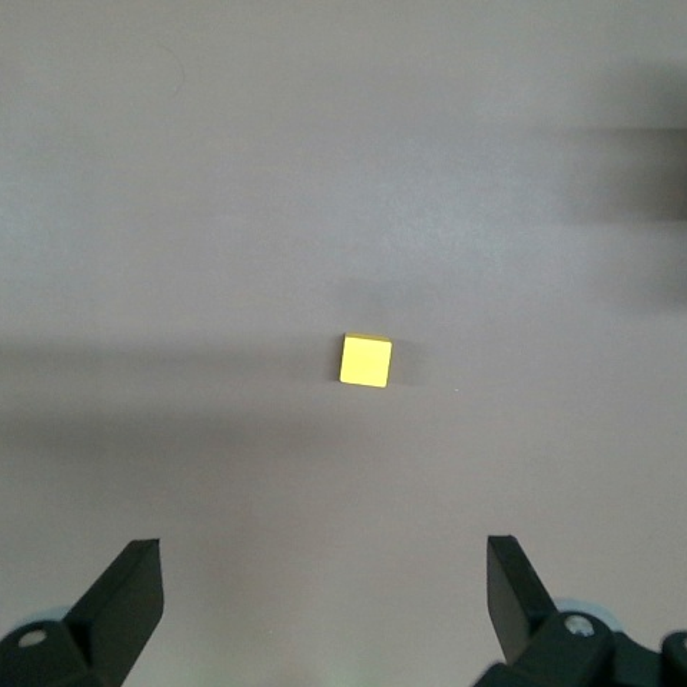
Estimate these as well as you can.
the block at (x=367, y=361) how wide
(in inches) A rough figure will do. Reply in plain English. Side to side, the width of the block at (x=367, y=361) is about 2 inches.
